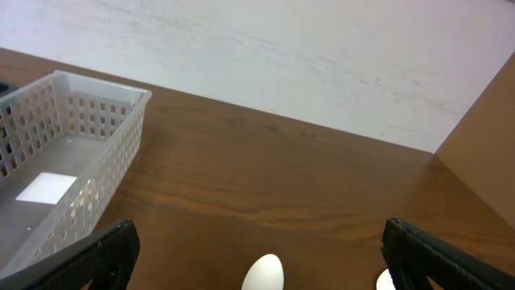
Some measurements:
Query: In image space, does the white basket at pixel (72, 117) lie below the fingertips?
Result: No
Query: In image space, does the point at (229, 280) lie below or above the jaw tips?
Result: Below
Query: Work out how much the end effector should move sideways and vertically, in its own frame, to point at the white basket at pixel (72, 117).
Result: Left by 9.9in; down by 1.7in
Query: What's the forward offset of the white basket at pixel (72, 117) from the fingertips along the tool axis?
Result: Approximately 10.4in
